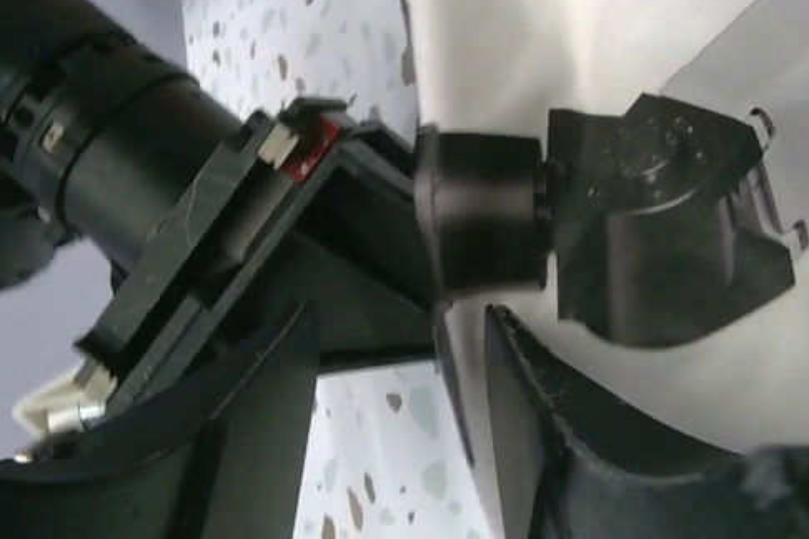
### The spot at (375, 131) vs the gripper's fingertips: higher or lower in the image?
Higher.

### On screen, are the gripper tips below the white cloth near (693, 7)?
Yes.

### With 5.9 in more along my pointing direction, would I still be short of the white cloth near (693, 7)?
No.

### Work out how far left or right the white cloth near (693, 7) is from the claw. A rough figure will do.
3 in to the right.

